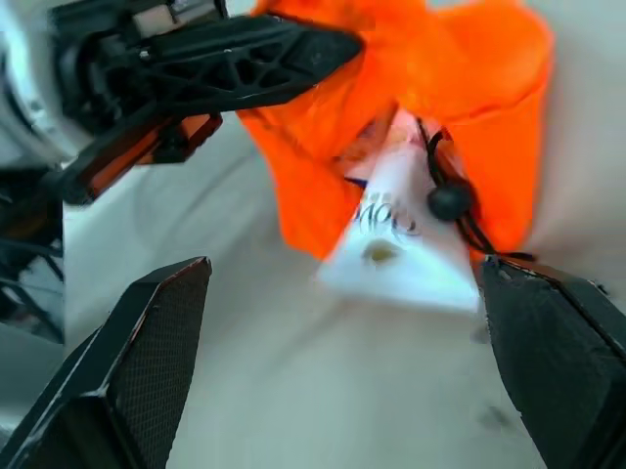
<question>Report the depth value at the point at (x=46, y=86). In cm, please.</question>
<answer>13.7 cm, roughly.</answer>
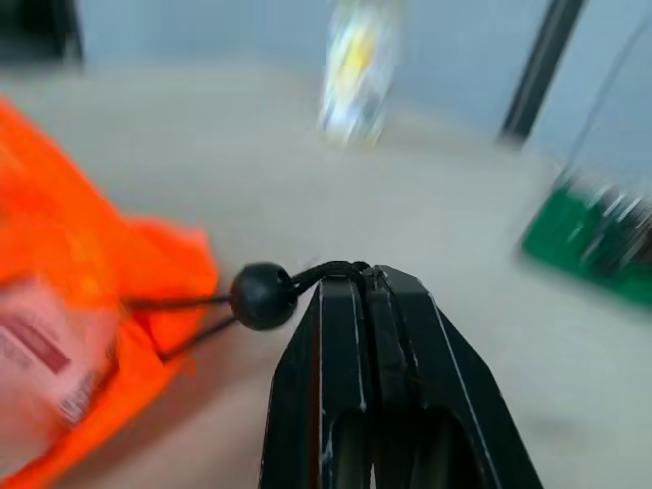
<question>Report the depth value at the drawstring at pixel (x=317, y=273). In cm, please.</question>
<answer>9.4 cm, roughly.</answer>
